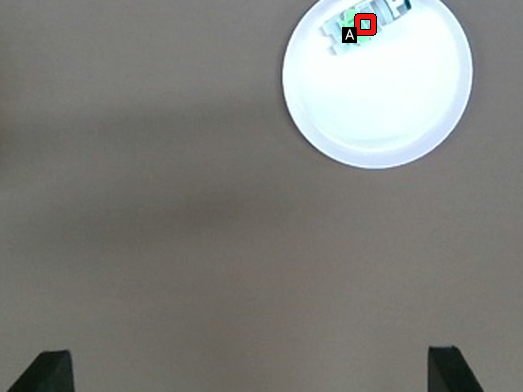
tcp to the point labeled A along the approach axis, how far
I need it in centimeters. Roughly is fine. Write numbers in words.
Forty-one centimetres.
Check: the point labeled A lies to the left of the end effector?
Nope.
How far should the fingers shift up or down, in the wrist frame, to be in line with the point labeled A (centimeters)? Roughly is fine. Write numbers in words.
Up by twelve centimetres.
